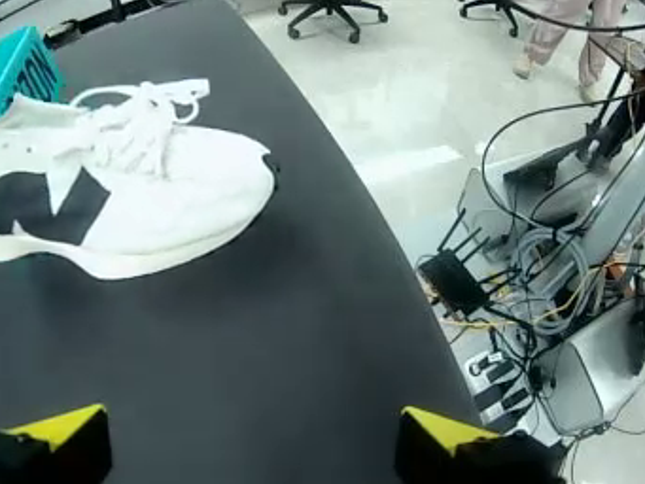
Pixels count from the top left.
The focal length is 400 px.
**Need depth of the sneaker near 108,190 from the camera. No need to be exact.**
22 centimetres

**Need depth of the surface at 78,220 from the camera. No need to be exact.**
22 centimetres

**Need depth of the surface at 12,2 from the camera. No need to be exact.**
199 centimetres

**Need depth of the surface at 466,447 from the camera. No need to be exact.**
8 centimetres

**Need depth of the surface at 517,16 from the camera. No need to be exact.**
251 centimetres

